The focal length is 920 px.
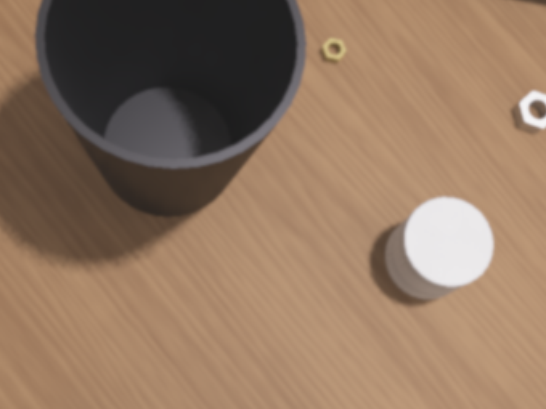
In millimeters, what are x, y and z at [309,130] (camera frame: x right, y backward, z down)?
(17, -429, -34)

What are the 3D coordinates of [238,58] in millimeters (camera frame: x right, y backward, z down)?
(-14, -376, -59)

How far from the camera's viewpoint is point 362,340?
40.6cm

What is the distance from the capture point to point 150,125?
416 mm

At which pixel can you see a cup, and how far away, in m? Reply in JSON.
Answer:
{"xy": [169, 56], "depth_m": 0.398}

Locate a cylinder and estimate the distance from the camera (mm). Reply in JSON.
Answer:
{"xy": [439, 249], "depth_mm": 386}

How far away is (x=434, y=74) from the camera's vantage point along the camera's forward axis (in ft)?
1.46

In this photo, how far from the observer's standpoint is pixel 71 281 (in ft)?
1.30

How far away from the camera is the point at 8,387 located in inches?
15.02

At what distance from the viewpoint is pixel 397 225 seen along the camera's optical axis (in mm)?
423

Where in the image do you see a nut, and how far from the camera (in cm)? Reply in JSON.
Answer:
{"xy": [336, 45], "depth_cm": 44.0}

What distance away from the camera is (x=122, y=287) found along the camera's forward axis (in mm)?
399

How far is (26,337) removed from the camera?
388 millimetres
